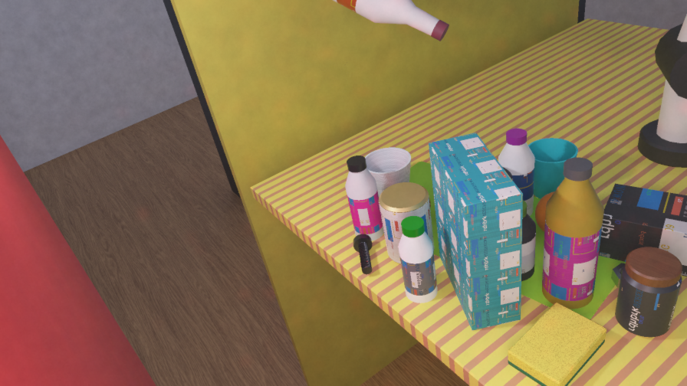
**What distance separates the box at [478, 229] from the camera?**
0.582 m.

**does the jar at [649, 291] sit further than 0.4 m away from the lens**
Yes.

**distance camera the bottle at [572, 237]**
0.610 m.

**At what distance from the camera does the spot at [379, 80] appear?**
1.214 m.

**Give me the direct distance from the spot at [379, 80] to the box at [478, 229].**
0.706 m.

